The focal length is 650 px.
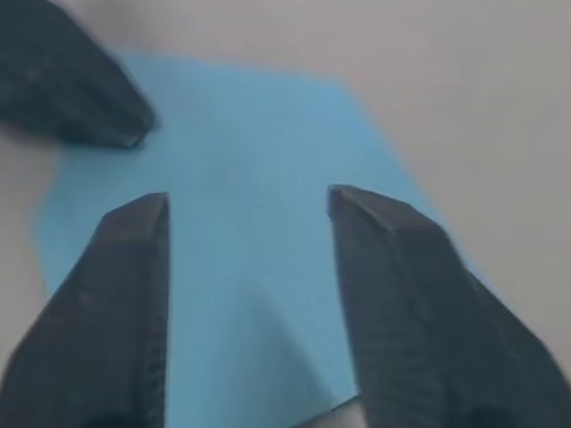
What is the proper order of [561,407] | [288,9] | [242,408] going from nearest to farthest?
[561,407]
[242,408]
[288,9]

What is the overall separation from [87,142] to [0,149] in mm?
25

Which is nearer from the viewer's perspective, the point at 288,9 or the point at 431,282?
the point at 431,282

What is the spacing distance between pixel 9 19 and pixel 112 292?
0.119 meters

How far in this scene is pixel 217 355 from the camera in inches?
5.13

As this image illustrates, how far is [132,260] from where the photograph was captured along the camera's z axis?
7.2 cm

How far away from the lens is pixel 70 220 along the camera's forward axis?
0.156 metres

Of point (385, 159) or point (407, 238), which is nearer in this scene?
point (407, 238)

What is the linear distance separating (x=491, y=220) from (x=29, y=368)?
107 millimetres

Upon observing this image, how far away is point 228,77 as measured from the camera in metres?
0.176

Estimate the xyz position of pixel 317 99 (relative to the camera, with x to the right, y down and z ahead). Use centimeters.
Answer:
(0.8, -3.0, 16.8)

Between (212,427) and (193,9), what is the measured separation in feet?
0.401

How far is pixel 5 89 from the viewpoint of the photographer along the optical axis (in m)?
0.151

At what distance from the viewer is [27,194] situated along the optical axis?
16.0cm

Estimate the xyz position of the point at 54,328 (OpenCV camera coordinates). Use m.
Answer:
(-0.024, 0.012, 0.066)

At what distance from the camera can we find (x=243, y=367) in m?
0.128

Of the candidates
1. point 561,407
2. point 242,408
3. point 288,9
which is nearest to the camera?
point 561,407

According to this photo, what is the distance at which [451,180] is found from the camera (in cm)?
15.0

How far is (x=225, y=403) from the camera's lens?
0.411ft

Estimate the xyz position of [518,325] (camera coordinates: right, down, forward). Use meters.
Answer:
(0.023, 0.011, 0.072)

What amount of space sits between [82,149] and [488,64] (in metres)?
0.106

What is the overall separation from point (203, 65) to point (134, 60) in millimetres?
22

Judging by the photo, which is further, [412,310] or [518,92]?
[518,92]
